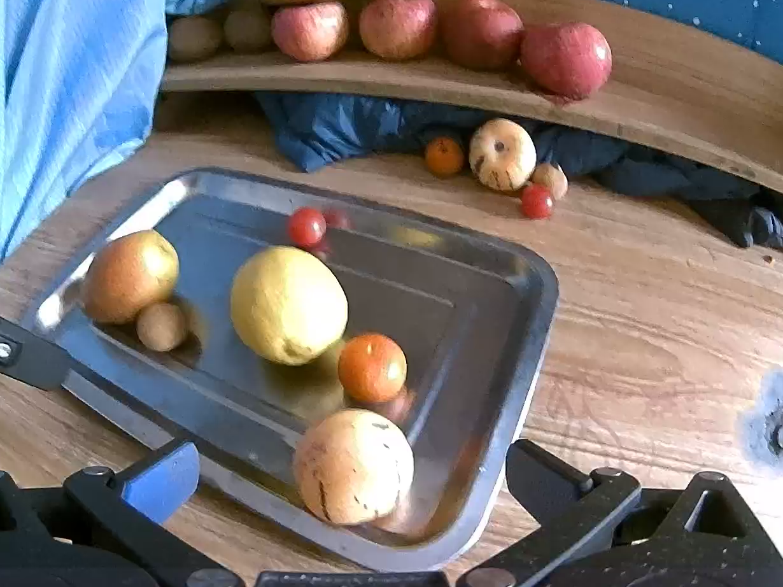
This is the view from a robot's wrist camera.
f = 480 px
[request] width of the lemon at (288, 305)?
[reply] 5.2 centimeters
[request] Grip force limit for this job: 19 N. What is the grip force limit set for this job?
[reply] 19 N
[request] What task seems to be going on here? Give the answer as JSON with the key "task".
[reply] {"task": "picking up or sorting fruits with a gripper, probably moving them onto or off a metal tray"}
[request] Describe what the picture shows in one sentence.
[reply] A robot gripper is held over a metal tray of assorted round fruits on a wooden surface, with more fruits on the surface and on a curved wooden shelf behind.
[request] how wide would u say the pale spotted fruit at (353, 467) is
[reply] 4.5 centimeters
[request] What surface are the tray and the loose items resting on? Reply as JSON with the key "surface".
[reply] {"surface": "light brown wood-grain surface"}
